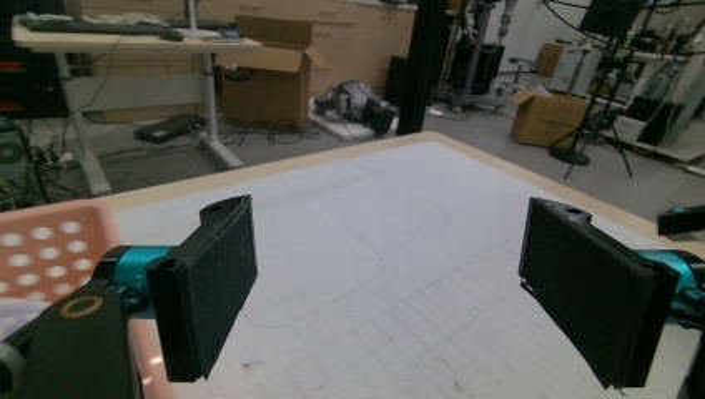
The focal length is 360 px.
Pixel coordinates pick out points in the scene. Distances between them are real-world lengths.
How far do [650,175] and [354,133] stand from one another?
2.04 metres

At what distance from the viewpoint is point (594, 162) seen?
99.68 inches

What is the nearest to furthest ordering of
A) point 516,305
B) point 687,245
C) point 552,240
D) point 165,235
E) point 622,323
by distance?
1. point 622,323
2. point 552,240
3. point 516,305
4. point 165,235
5. point 687,245

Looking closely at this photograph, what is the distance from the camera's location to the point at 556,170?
2.35 metres

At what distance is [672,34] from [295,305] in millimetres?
4780

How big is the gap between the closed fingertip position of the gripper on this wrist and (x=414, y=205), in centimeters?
35.7

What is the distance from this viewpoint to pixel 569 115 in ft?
8.38

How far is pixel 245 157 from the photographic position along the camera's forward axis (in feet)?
6.63

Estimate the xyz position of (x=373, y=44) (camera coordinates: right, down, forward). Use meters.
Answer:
(0.174, -1.326, 3.074)

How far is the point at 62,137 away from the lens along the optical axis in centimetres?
186.1

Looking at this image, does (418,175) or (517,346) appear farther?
(418,175)

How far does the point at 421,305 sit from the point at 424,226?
0.415 feet

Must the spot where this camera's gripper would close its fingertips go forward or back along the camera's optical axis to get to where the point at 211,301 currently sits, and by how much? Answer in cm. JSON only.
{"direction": "back", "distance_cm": 4.1}

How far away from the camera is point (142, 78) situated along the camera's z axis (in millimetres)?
1695

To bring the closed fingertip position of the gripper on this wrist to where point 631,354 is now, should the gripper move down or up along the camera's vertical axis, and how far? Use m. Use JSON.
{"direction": "down", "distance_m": 0.020}

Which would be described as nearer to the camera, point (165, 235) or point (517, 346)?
point (517, 346)

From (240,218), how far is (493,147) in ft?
9.02

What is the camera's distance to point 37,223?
0.23 meters

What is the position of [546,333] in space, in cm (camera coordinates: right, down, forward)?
(16.2, 11.2, 30.1)

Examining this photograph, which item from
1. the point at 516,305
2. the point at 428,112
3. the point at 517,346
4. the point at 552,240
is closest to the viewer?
the point at 552,240

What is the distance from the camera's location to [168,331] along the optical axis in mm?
65

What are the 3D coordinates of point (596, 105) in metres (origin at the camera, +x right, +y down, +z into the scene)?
(1.887, -0.729, 2.779)

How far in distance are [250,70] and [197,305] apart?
238.3 centimetres

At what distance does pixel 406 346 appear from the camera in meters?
0.27

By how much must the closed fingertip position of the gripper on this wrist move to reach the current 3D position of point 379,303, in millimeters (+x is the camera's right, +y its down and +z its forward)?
(14, 82, 196)

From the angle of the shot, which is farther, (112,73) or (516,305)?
(112,73)

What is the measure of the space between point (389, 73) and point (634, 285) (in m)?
3.28
